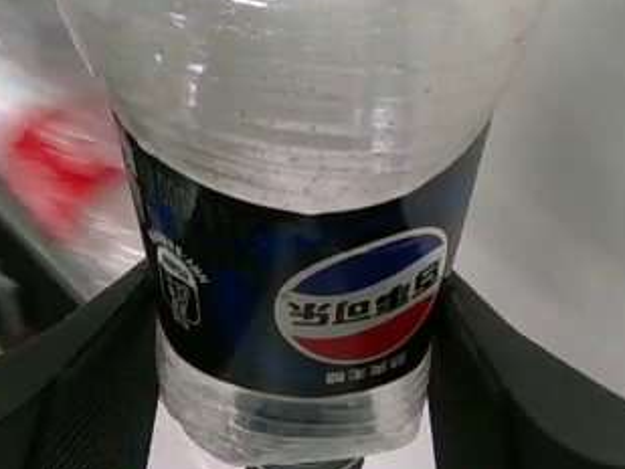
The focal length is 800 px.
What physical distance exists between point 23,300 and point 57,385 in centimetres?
42.0

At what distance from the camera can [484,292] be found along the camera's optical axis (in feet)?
1.015

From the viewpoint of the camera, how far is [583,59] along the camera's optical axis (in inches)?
10.06

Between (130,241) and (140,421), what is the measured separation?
21.9cm

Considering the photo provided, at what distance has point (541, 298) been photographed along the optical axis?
0.295 metres

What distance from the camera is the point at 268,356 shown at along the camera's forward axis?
116 millimetres

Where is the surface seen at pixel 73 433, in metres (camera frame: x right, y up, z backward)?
(-0.029, -0.024, -0.097)

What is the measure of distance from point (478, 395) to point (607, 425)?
0.075ft

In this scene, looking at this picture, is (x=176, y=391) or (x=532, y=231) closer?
(x=176, y=391)

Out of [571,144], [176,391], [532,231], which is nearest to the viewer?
[176,391]

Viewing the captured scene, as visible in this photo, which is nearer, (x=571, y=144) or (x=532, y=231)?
(x=571, y=144)

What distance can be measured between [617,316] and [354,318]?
7.75 inches

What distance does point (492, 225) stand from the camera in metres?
0.297

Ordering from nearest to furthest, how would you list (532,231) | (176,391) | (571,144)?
(176,391), (571,144), (532,231)

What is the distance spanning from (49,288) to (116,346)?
379 millimetres

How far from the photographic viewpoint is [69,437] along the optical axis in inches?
3.80

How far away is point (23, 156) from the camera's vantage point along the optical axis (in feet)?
1.152

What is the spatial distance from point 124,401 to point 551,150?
197mm

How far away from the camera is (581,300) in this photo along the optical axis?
286 mm

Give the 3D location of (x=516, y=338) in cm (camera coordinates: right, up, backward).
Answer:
(2.7, -1.4, -10.4)

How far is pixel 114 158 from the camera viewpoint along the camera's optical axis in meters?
0.342

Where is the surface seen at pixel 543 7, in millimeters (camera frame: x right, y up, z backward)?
(77, 76, -257)
